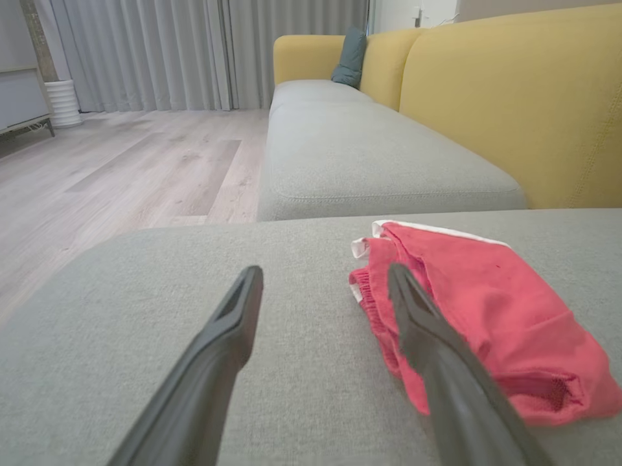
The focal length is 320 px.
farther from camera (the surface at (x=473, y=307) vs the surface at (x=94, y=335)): the surface at (x=94, y=335)
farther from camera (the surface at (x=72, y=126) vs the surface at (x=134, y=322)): the surface at (x=72, y=126)
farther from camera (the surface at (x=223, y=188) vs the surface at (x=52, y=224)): the surface at (x=223, y=188)
